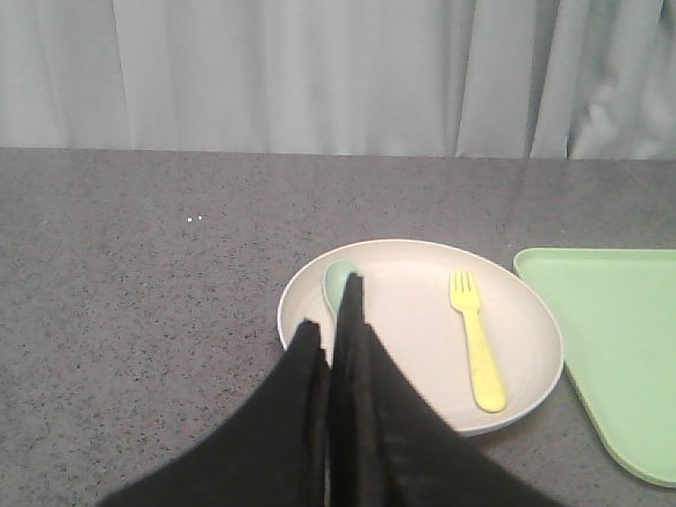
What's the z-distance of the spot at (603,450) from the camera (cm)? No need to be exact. ~40 centimetres
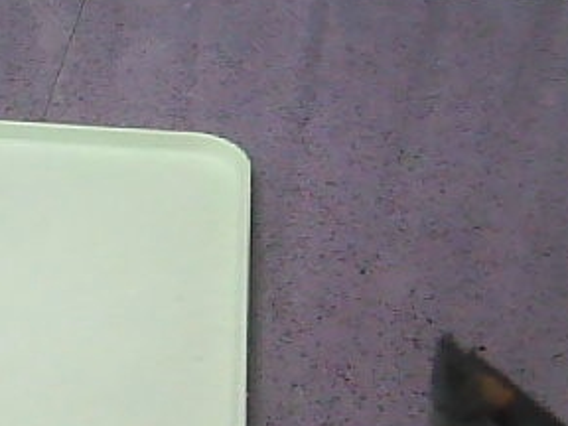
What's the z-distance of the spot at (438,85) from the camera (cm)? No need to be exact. ~67 centimetres
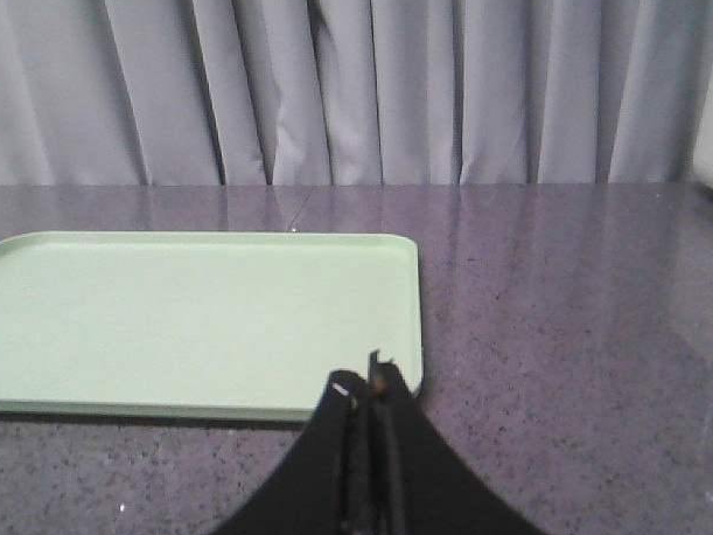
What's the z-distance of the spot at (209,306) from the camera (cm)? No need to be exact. ~41 centimetres
